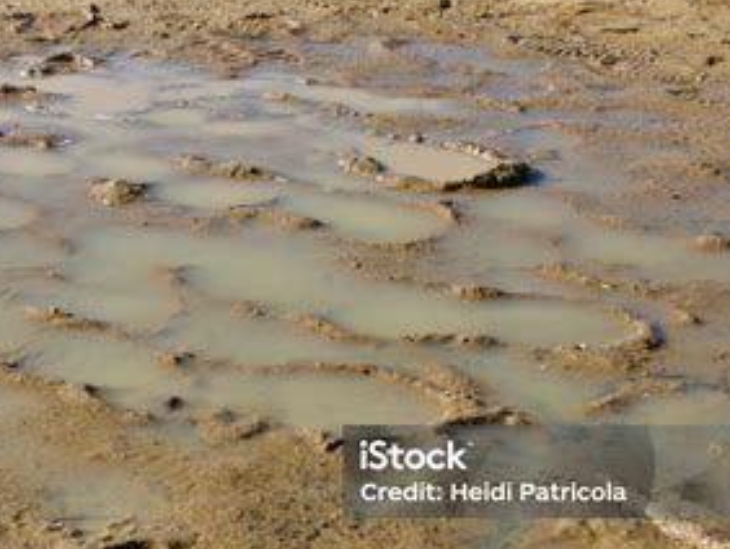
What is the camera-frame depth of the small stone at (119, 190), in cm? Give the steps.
Edge pixels: (89, 191), (148, 191)
Actual size parallel to the image plane ≈ 21.3 cm
Size in the image = 148 − 89 = 59 px
Focal length ≈ 1320 px
Depth = focal length × actual size ÷ size in the image = 1320 × 21.3 ÷ 59 = 476.5 cm
